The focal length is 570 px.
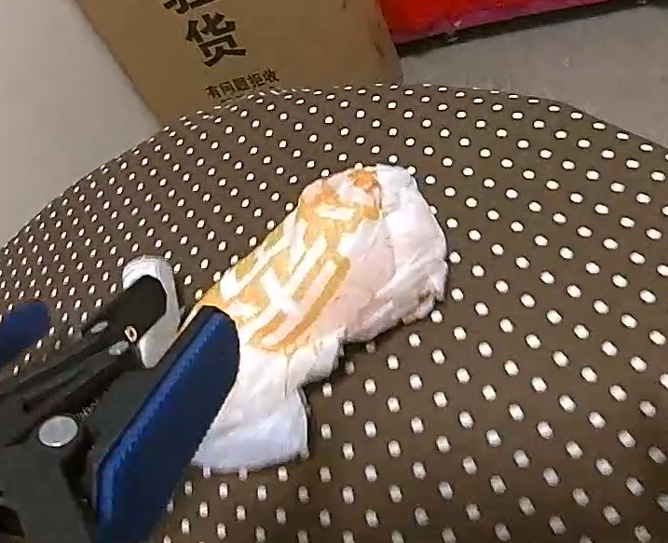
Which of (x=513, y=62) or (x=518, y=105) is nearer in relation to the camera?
(x=518, y=105)

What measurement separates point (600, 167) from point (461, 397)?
0.108m

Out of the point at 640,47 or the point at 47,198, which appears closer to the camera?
the point at 47,198

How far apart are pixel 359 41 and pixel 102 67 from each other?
0.502 metres

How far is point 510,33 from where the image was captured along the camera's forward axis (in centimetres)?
129.4

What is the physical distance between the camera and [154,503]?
86 mm

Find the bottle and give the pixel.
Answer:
(166, 327)

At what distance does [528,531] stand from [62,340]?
9.40 inches

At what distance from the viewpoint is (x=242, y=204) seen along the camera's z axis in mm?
279

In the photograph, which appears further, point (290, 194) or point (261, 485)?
point (290, 194)

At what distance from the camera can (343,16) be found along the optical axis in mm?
918

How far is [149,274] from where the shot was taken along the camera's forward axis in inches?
9.69

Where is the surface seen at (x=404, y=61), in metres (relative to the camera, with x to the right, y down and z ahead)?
(0.172, -0.532, 1.383)

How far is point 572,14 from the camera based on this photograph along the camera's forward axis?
4.097 ft

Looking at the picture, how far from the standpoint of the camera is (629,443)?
0.526ft

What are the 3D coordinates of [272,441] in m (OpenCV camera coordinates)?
(-0.023, 0.058, 0.191)

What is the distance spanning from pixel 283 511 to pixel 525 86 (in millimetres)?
1201

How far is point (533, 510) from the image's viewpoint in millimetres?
163
